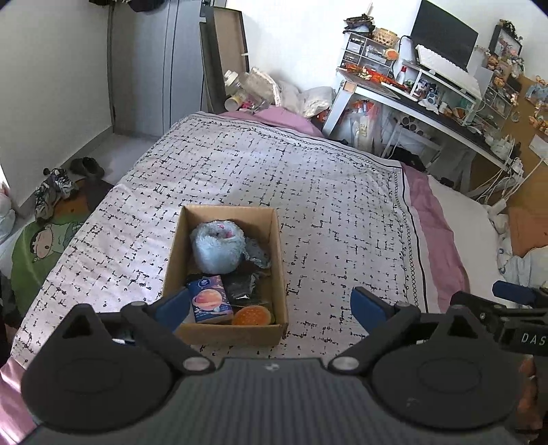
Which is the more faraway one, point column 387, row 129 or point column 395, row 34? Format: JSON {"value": "point column 387, row 129"}
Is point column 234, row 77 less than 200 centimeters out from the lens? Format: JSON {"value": true}
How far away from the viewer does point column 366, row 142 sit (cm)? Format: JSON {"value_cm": 107.9}
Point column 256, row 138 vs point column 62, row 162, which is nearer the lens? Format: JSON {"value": "point column 256, row 138"}
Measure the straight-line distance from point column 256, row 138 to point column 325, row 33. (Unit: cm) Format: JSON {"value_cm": 72.2}
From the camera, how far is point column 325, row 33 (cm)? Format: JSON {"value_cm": 90.9}
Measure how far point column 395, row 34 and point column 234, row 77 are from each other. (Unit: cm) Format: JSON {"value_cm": 74.4}
